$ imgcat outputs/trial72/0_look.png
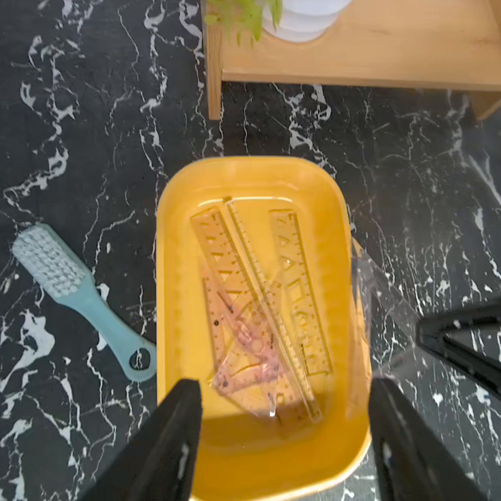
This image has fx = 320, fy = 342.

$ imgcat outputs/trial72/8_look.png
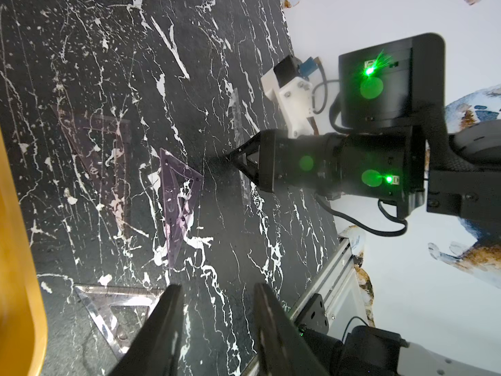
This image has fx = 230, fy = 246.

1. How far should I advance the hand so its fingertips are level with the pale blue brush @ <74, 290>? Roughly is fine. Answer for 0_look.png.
16 cm along the approach axis.
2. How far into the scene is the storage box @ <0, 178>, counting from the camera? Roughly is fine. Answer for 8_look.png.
About 12 cm.
